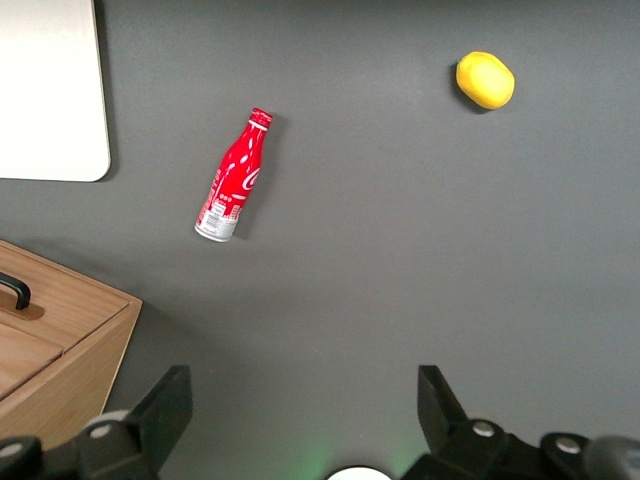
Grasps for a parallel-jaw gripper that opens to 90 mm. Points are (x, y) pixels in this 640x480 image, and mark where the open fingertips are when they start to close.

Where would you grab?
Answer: [[215, 163], [262, 186]]

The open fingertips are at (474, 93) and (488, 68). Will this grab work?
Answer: No

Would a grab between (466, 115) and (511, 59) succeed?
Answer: Yes

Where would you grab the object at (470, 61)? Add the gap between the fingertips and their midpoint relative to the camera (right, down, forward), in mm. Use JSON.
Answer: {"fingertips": [[462, 104], [501, 57]], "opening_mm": 72, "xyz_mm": [201, -204, 491]}

